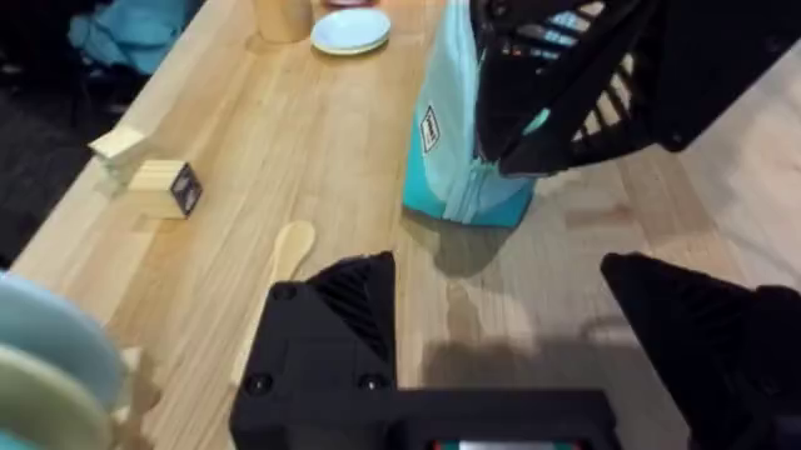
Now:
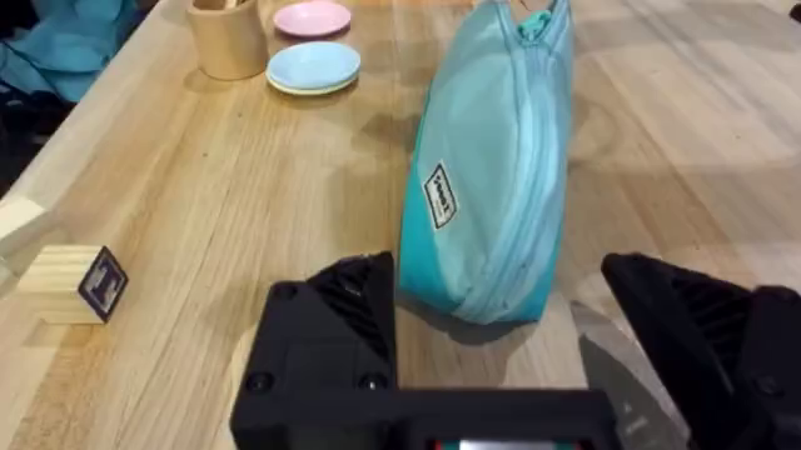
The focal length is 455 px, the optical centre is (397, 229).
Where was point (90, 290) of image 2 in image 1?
[177, 191]
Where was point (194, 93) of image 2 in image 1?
[252, 53]
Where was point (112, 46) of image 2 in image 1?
[180, 20]
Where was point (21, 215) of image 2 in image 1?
[128, 140]
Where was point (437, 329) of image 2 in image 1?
[429, 232]
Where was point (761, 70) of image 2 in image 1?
hidden
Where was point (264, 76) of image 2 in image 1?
[309, 39]
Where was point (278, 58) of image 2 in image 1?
[321, 23]
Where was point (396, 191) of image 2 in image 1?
[409, 132]
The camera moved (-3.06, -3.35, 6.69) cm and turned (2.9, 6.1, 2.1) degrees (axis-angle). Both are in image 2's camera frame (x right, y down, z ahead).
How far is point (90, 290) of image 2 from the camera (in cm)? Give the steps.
Match in image 1: (177, 191)
Lens distortion: small
Corrected for the turn = (177, 191) rotated by (-2.9, -6.1, -2.1) degrees = (114, 222)
Shift in y = 222 - 290 = -68 px
Pixels from centre = 222 - 229 = -7 px
Depth = (focal length × move down - pixels from centre × move ahead) / shift = (455 × (-3.35) - (-7) × 6.69) / (-68) = (-1524.25 - (-46.83)) / (-68) = -1477.42 / (-68) = 21.7 cm
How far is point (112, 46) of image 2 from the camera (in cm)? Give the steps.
Match in image 1: (180, 20)
Lens distortion: small
Corrected for the turn = (180, 20) rotated by (-2.9, -6.1, -2.1) degrees = (115, 45)
Shift in x = 115 - 112 = 3 px, too small to triangulate
Estimated depth ≈ 172.9 cm
